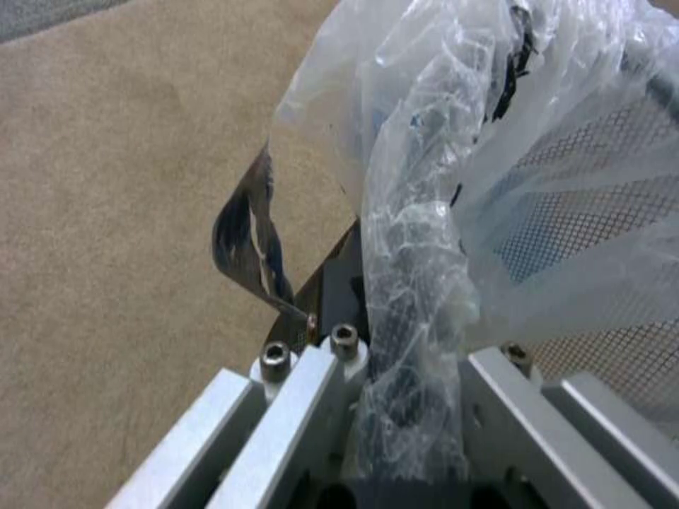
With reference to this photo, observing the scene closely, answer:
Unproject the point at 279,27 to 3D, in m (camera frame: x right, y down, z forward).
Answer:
(-0.127, -0.360, 0.727)

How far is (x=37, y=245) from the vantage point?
42.2 cm

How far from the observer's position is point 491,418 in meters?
0.083

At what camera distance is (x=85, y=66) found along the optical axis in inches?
21.25

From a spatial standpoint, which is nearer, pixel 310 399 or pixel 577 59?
pixel 310 399

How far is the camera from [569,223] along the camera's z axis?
0.184 meters

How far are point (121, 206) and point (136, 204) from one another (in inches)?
0.72

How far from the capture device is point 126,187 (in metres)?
0.487

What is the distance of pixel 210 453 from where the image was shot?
0.071 metres

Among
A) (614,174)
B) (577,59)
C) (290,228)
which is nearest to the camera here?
(577,59)

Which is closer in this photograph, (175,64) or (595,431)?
(595,431)

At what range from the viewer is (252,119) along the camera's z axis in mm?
606

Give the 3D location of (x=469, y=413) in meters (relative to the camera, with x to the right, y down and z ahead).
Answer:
(0.034, 0.031, 0.092)

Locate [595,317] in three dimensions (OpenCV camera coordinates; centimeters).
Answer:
(14.4, 2.6, 19.4)

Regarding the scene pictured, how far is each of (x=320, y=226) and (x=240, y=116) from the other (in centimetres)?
20.6

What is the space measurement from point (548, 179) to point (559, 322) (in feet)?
0.218

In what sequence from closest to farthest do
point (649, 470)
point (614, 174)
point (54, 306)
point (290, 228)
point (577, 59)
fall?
point (649, 470), point (577, 59), point (614, 174), point (54, 306), point (290, 228)

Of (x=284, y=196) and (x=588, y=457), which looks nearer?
(x=588, y=457)

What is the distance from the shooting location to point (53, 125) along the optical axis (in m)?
0.486

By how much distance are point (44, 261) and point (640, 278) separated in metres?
0.567

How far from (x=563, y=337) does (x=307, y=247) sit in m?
0.387

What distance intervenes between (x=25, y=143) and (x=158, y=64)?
0.214 meters

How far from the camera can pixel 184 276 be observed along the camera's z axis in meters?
0.467
